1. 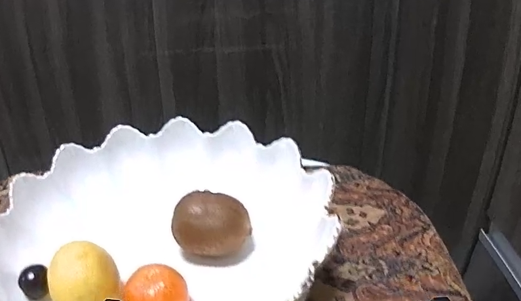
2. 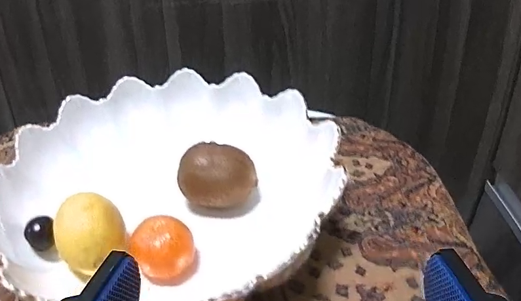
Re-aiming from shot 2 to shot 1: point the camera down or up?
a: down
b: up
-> b
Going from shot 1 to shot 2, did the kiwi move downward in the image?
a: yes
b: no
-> b
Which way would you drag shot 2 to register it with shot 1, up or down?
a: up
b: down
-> b
